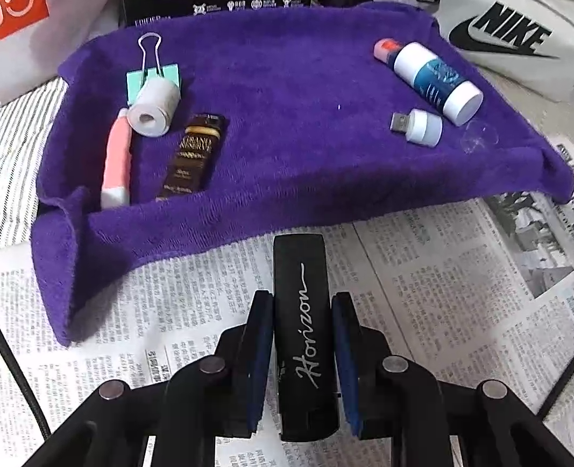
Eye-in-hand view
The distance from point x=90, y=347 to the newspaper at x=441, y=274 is one hundred ninety-two millimetres.
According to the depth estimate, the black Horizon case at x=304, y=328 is one hundred twelve millimetres from the camera.
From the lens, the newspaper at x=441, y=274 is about one hundred seventy-two millimetres away.
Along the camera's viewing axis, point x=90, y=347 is one hundred thirty-eight millimetres out.
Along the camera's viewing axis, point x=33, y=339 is one hundred thirty-three millimetres out.
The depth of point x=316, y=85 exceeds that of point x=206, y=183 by fifty-five millimetres.
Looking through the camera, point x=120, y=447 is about fifty-five millimetres away.
